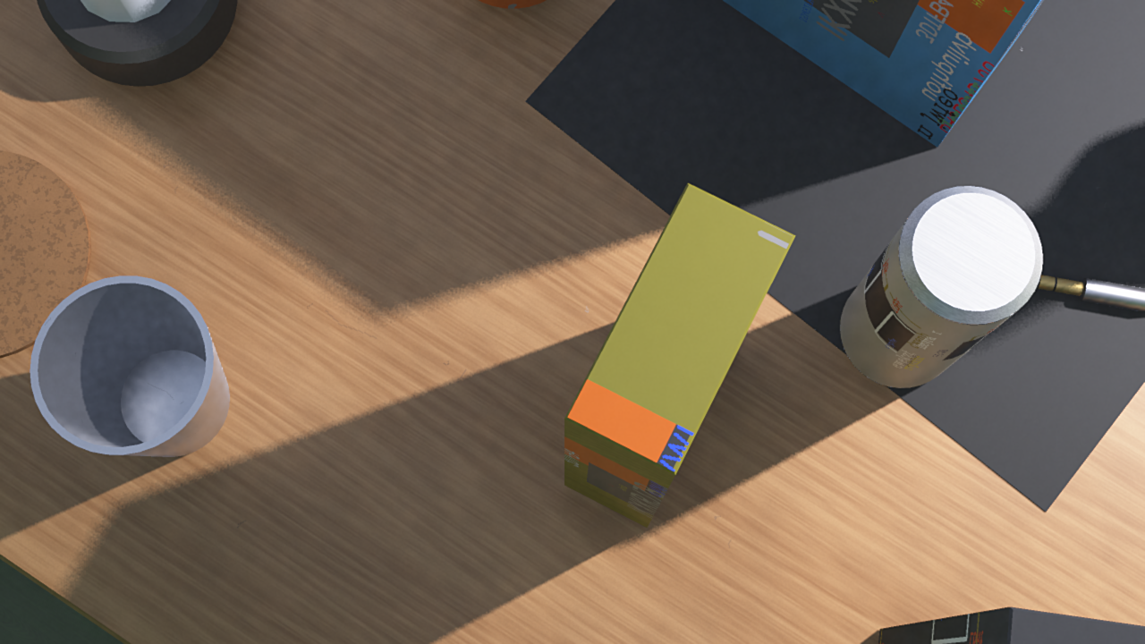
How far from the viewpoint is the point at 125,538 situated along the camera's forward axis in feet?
2.214

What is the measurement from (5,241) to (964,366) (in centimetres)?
43.7

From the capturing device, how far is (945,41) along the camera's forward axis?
63.0cm

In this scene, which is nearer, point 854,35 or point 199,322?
point 199,322

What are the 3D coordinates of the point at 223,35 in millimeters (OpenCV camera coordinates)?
(-163, -134, 720)

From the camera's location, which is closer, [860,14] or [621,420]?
[621,420]

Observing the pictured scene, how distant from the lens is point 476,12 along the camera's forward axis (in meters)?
0.732

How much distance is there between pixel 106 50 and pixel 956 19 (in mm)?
368

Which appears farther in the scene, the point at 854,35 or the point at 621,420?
the point at 854,35

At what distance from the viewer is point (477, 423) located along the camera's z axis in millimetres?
687

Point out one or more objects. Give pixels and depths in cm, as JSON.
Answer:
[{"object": "cup", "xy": [130, 370], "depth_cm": 68.6}, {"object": "plug", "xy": [1098, 292], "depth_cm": 69.1}]

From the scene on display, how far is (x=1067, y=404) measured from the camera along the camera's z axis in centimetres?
69.0

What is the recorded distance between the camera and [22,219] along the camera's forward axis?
703 mm

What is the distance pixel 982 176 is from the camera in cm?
71.4

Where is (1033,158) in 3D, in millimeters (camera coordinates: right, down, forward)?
(214, -76, 716)

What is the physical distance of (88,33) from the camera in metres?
0.691

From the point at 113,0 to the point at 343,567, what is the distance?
10.47 inches

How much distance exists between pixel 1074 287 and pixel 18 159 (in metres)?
0.484
